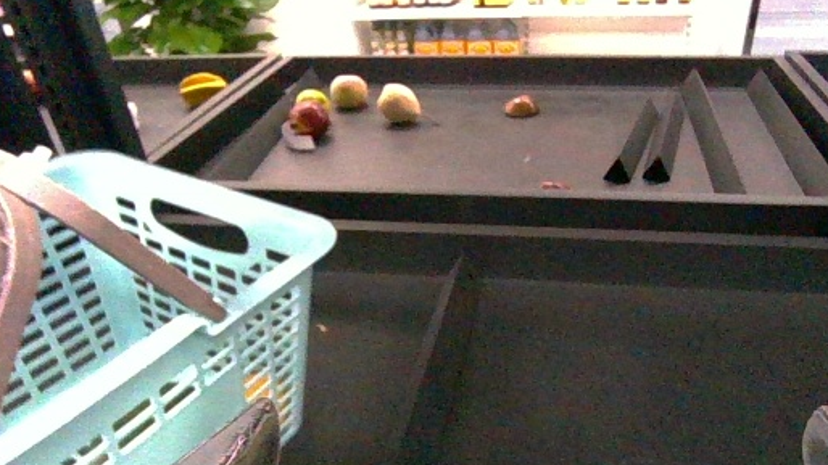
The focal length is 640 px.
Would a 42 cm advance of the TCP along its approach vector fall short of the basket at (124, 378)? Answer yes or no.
No.

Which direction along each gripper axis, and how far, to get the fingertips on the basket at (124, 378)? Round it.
Left 21 cm, down 15 cm, forward 20 cm.

